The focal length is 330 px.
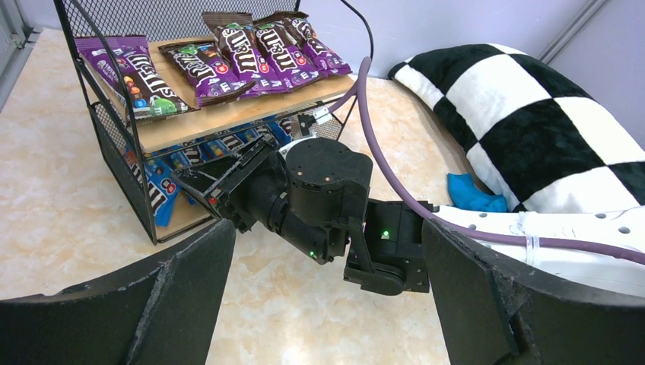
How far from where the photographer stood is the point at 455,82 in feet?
2.31

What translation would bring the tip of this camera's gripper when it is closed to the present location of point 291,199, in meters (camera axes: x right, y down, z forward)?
(-0.029, -0.006, 0.115)

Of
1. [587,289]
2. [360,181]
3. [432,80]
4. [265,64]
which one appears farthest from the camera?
[432,80]

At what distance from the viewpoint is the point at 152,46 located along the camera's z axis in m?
0.36

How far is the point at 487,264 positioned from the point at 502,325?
16 mm

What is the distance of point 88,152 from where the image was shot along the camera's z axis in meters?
0.45

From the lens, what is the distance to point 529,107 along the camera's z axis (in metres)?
0.60

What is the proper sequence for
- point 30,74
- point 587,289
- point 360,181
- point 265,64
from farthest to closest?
1. point 30,74
2. point 265,64
3. point 360,181
4. point 587,289

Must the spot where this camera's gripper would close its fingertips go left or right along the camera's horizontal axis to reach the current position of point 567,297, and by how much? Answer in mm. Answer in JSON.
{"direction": "right", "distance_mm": 46}

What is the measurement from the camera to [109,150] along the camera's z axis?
38.9 centimetres

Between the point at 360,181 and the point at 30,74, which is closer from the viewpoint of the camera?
the point at 360,181

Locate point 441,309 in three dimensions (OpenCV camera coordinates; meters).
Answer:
(0.043, 0.048, 0.124)

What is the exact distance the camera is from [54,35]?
565mm

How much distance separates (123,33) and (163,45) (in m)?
0.04

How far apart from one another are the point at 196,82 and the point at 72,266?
0.25m

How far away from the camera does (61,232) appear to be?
0.38m

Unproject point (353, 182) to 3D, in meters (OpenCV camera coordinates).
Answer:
(0.019, 0.000, 0.242)

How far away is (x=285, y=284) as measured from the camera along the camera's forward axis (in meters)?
0.42

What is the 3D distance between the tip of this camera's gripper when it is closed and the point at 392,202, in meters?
0.18

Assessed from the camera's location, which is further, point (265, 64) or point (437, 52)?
point (437, 52)

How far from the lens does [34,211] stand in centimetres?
38.2

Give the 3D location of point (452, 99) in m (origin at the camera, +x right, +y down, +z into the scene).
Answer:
(0.269, -0.178, 0.705)

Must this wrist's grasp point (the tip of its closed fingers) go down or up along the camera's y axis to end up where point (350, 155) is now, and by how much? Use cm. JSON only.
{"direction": "up", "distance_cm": 4.1}

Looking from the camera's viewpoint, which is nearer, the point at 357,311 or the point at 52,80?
the point at 357,311

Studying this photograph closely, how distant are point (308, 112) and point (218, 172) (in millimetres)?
134

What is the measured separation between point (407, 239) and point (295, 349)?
0.20 m

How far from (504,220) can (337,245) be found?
0.477ft
